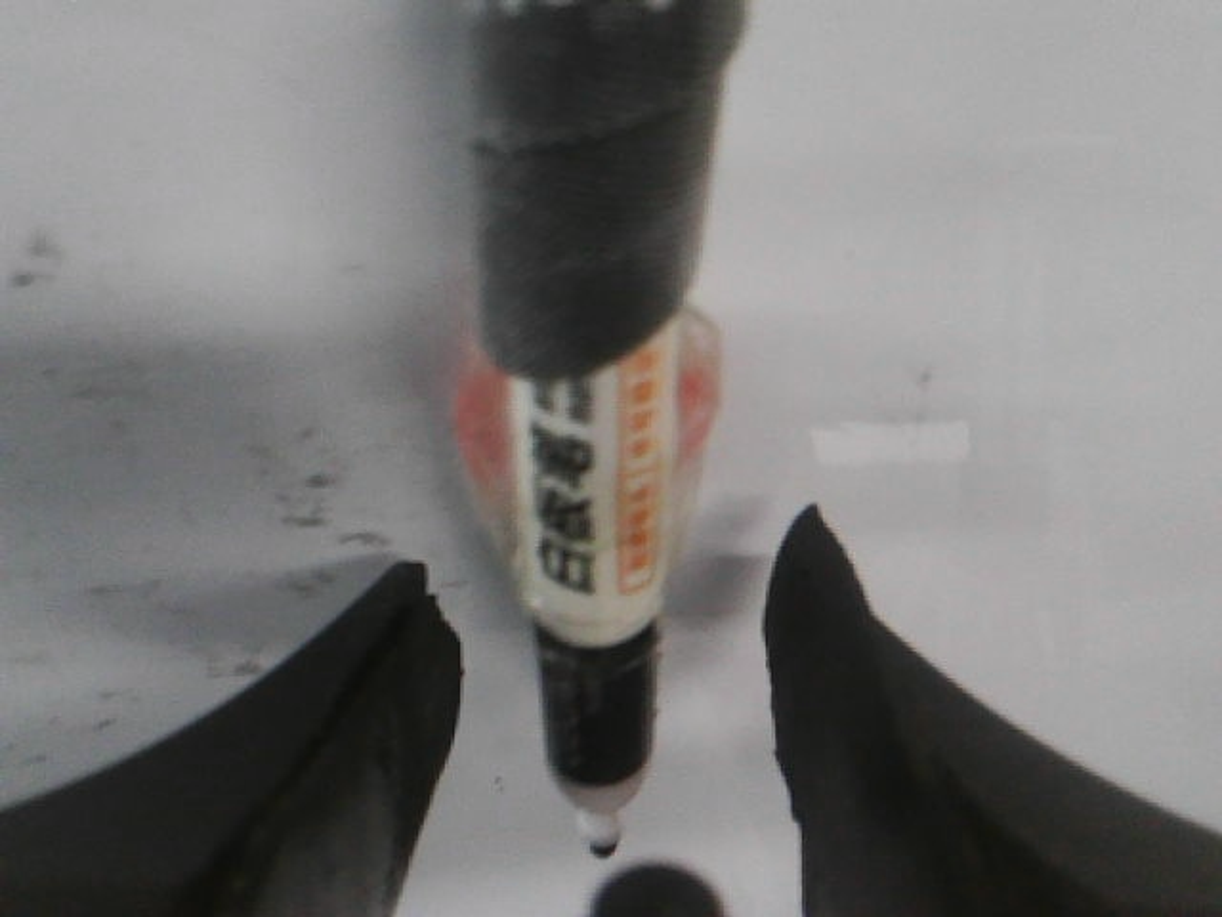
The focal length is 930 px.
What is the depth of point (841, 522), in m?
0.131
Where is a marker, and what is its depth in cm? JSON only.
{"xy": [587, 390], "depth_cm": 8.5}
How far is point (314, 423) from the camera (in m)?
0.116
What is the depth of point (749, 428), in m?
0.120
